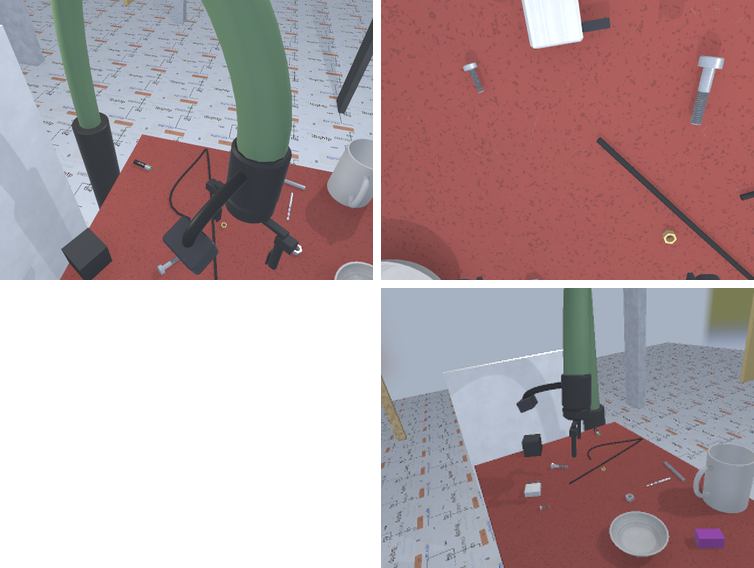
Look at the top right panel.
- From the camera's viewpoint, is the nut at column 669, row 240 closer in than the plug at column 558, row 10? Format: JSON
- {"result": false}
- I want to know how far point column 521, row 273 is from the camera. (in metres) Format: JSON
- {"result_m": 0.263}
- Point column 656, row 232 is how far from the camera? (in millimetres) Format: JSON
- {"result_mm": 239}
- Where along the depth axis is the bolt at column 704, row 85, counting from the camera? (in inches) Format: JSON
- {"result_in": 7.5}
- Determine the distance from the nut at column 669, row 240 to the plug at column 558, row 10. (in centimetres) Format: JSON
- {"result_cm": 19.6}
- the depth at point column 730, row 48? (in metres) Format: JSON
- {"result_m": 0.193}
